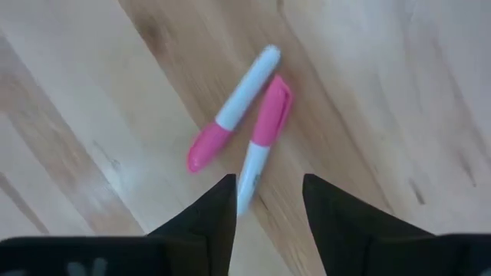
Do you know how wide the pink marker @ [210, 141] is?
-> 1.3 cm.
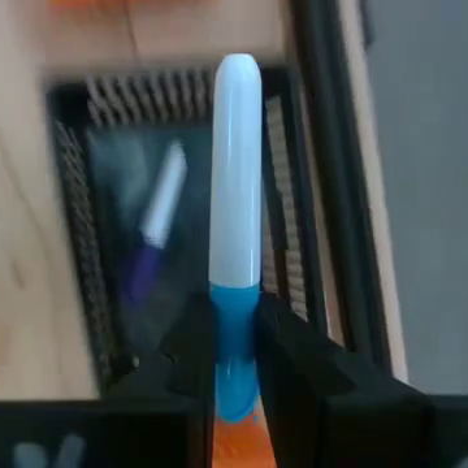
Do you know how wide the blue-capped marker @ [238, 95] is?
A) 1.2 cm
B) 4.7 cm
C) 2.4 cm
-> A)
